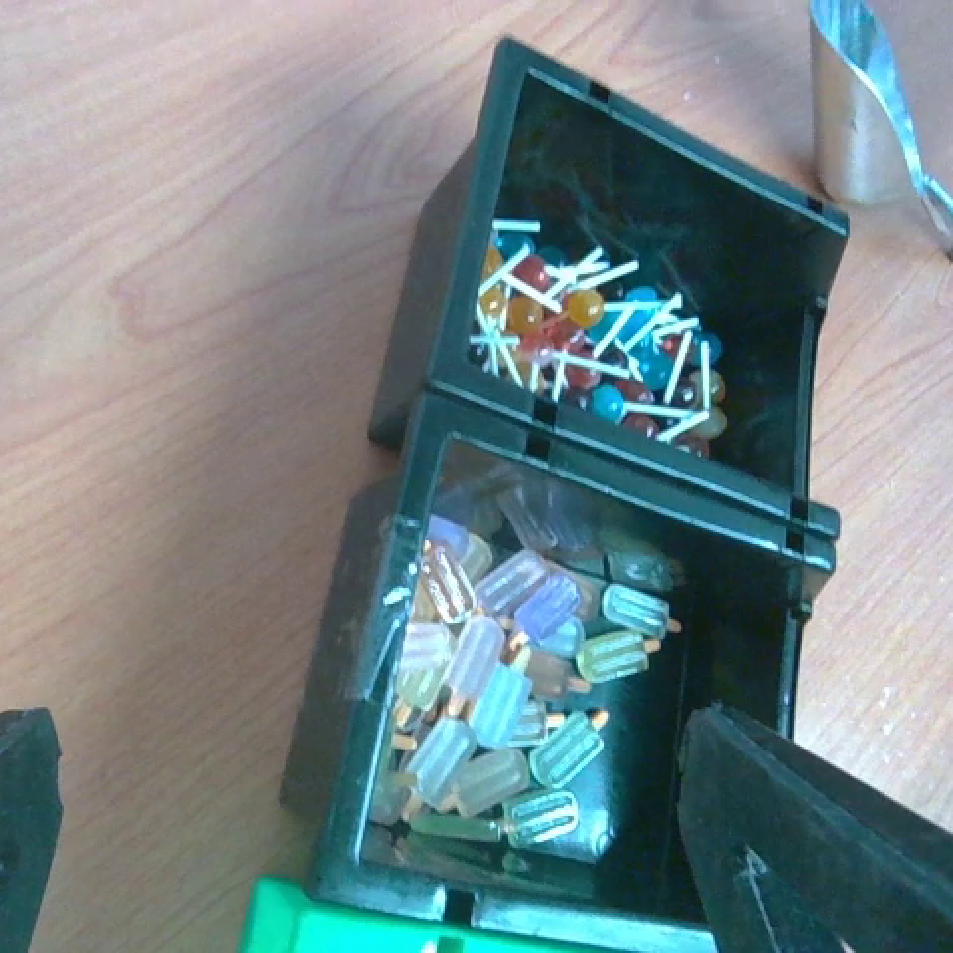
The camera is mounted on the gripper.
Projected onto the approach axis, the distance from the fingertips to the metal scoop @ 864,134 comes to 31.6 centimeters.
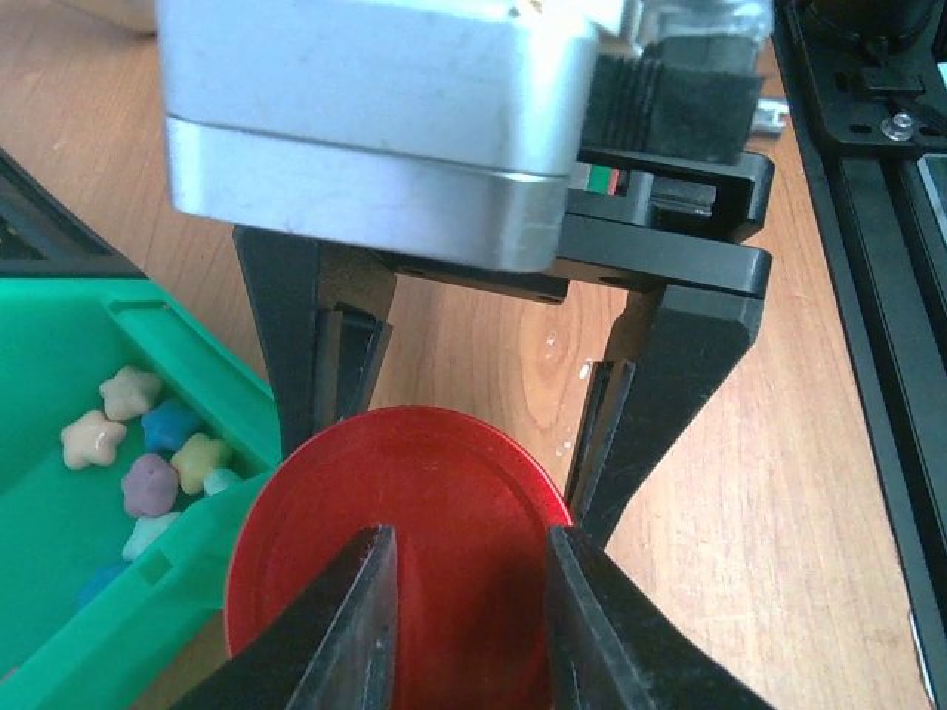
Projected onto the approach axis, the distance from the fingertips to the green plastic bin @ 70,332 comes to 12.1 centimeters.
